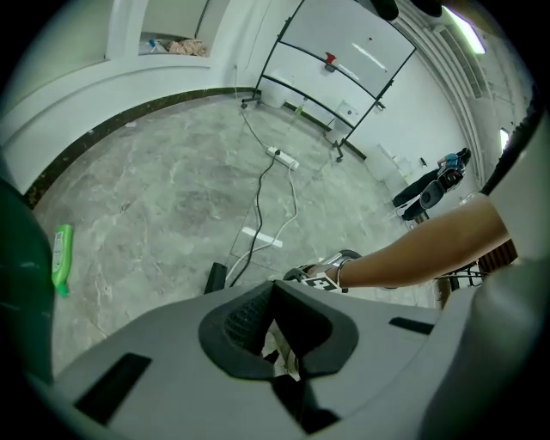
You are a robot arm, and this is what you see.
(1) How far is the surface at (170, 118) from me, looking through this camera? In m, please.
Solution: About 0.663 meters.
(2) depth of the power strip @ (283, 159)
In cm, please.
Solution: About 81.8 centimeters.
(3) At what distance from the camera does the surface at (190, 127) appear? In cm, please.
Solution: About 68.2 centimeters.
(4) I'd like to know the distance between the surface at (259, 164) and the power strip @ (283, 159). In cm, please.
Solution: About 18.2 centimeters.
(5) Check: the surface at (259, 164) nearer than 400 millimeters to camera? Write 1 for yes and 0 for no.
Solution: 0
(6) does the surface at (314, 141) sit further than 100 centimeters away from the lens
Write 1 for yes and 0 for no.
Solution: 1
